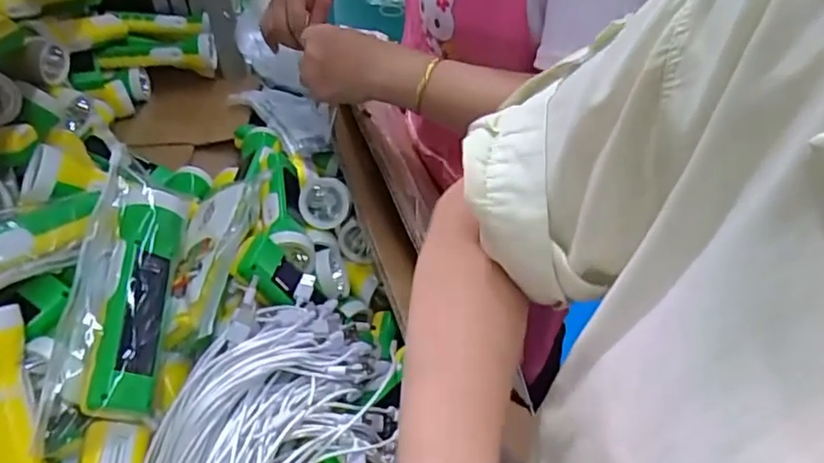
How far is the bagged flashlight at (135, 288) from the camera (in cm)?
45.5
